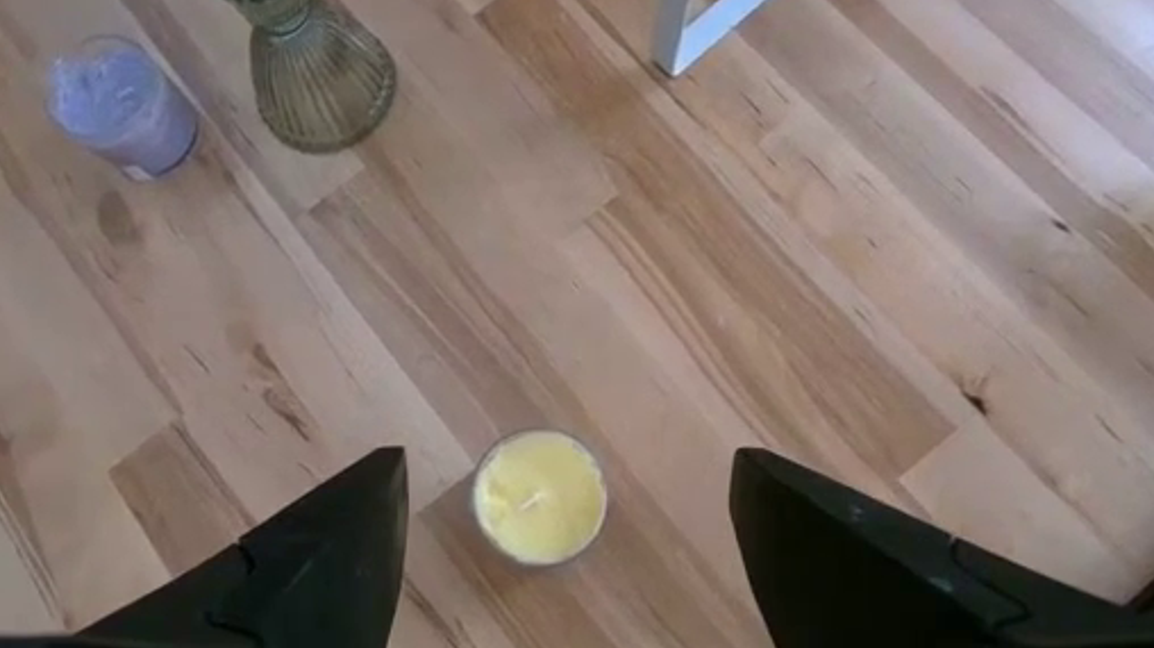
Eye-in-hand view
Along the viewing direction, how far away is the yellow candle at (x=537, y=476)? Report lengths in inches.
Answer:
11.0 in, roughly.
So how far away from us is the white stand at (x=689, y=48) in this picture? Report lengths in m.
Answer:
The camera is 0.347 m from the white stand at (x=689, y=48).
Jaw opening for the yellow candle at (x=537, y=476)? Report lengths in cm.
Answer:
5.0 cm
